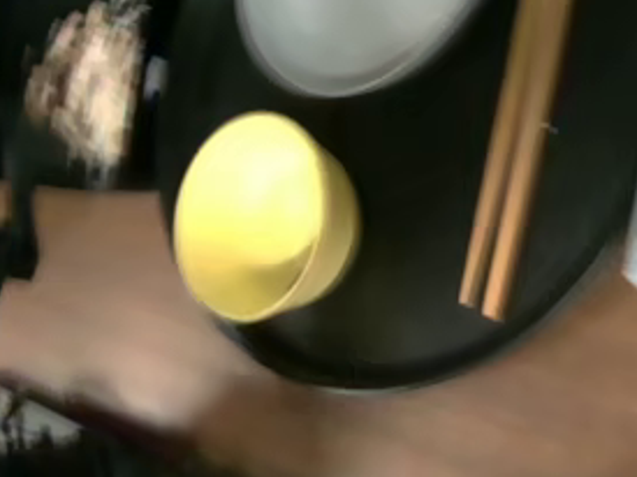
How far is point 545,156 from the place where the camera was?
0.379m

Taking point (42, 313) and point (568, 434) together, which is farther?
point (42, 313)

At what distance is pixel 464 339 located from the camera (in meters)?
0.395

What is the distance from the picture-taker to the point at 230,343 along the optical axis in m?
0.515

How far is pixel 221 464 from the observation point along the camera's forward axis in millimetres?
509

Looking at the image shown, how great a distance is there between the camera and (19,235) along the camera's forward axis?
1.293 feet

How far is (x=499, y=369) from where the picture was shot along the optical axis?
0.385 m

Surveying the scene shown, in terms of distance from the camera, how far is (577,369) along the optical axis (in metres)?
0.358

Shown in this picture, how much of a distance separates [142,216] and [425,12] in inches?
10.85

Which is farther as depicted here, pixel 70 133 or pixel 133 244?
pixel 70 133

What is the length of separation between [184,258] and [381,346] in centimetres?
13.6

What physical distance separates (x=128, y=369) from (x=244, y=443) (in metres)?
0.133

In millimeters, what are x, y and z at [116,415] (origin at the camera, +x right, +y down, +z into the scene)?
(-154, 137, 587)

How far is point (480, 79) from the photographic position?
409mm

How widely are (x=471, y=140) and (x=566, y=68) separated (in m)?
0.062

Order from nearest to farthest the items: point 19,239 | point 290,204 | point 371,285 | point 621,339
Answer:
point 621,339 < point 19,239 < point 371,285 < point 290,204

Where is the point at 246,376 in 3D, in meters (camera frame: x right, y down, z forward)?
(-0.047, 0.092, 0.502)

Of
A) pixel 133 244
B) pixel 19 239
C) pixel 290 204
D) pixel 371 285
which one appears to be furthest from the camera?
pixel 133 244

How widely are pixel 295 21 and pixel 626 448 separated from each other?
1.084ft

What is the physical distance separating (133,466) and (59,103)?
31.7cm

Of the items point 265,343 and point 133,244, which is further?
point 133,244

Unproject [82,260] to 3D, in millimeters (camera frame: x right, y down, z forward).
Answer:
(-194, 19, 639)

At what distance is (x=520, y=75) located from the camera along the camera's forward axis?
0.390 m
